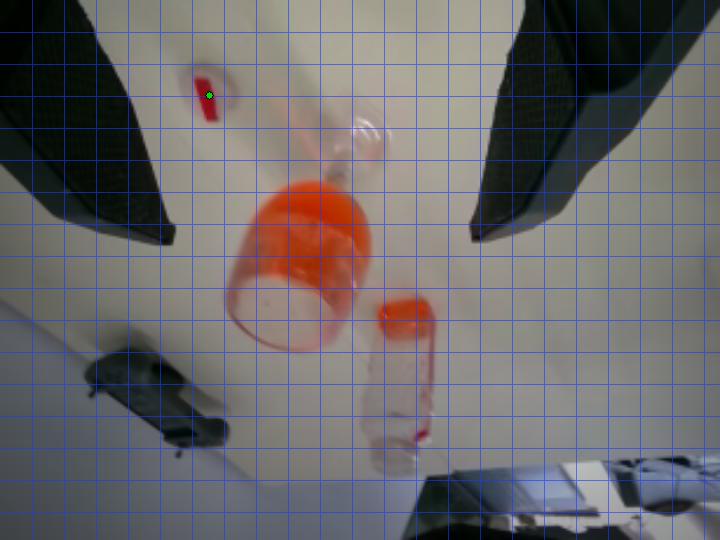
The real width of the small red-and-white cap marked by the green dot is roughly 3.8 centimetres.
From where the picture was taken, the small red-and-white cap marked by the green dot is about 30.4 centimetres away.
